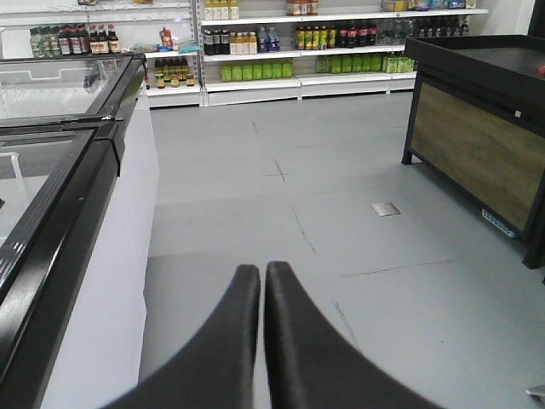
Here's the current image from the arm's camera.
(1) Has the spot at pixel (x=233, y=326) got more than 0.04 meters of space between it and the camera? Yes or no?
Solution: Yes.
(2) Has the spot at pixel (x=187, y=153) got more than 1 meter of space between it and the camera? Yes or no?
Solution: Yes.
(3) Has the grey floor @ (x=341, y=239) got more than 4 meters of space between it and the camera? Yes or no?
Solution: No.
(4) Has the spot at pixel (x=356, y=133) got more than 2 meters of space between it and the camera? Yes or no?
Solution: Yes.
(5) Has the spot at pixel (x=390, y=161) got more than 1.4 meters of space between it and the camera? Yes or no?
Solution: Yes.
